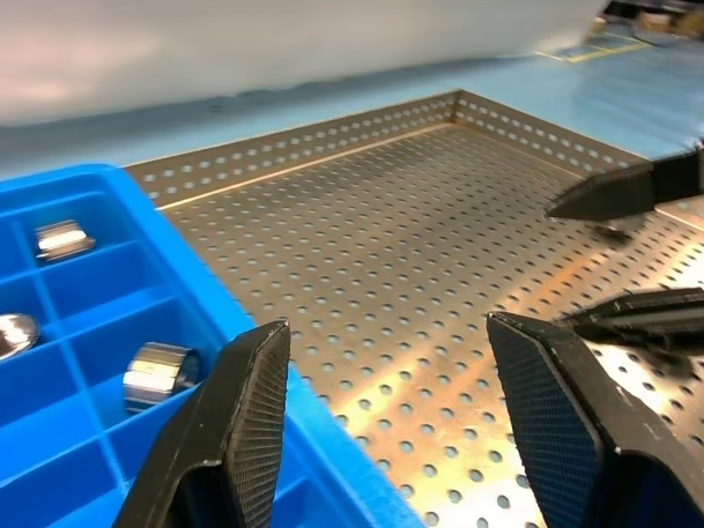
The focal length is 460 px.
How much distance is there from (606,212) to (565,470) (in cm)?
26.9

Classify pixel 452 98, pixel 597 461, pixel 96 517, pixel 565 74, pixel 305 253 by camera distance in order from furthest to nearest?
pixel 565 74 → pixel 452 98 → pixel 305 253 → pixel 96 517 → pixel 597 461

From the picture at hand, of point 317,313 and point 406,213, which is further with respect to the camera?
point 406,213

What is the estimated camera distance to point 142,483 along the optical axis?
60mm

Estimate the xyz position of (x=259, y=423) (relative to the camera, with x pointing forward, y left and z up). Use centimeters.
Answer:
(7.6, 1.6, -2.7)

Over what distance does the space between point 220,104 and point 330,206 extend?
0.278 meters

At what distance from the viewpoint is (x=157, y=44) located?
20.64 inches

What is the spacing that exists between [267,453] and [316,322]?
0.206m

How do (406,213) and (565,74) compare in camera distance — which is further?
(565,74)

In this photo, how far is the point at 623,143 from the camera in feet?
1.911

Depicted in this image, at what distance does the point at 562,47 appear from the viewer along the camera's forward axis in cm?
107.5

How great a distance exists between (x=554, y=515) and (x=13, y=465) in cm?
21.9

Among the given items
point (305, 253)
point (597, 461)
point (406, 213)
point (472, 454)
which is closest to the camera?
point (597, 461)

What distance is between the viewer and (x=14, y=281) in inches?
9.31

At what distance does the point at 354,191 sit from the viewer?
425 millimetres

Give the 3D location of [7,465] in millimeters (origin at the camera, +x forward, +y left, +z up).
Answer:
(191, 149, -87)

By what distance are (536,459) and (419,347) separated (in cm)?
19.2

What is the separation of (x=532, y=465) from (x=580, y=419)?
0.89 inches

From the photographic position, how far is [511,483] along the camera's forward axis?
20.8cm

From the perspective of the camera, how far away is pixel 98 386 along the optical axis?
22.3 centimetres

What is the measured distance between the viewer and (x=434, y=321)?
29.2 centimetres

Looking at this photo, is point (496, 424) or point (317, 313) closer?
point (496, 424)

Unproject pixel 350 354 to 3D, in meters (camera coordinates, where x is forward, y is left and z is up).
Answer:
(0.266, 0.000, -0.053)
